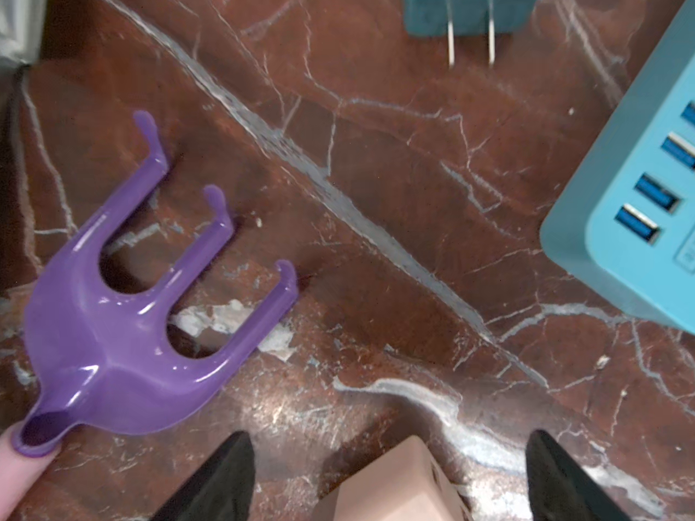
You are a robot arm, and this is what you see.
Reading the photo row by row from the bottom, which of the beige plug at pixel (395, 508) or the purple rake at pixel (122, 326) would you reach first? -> the beige plug
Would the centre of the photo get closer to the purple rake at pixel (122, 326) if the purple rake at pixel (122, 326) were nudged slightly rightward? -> yes
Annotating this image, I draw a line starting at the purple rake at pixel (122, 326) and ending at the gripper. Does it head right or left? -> right
